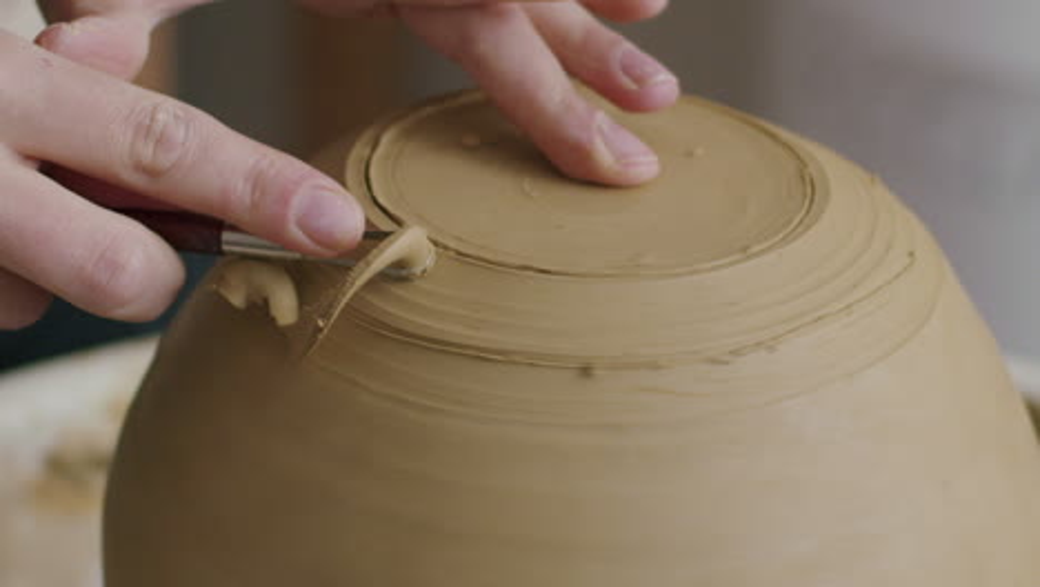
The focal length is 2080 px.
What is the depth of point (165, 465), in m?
0.383
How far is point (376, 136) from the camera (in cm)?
41.6
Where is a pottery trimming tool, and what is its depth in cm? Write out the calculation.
Location: (247, 243)
Edges: (118, 210), (427, 270)
Span in pixels = √((427 − 118)² + (270 − 210)²) = 315 px
Physical span ≈ 5.6 cm
Distance from the camera = focal length × physical span ÷ span in pixels = 2080 × 5.6 ÷ 315 = 37.0 cm
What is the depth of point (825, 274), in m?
0.377
